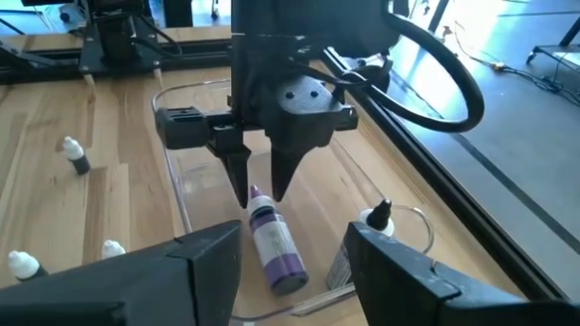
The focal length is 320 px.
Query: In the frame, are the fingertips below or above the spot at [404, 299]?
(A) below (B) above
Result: B
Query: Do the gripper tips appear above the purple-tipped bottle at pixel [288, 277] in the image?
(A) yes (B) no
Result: A
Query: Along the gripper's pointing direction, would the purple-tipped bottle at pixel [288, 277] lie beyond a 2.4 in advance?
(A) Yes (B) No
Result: A
